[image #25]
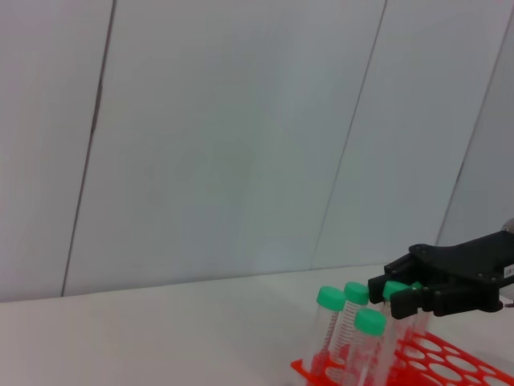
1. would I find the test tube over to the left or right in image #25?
right
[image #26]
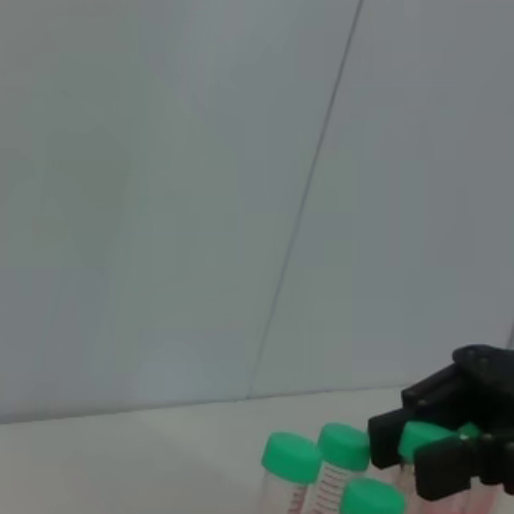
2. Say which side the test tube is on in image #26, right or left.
right
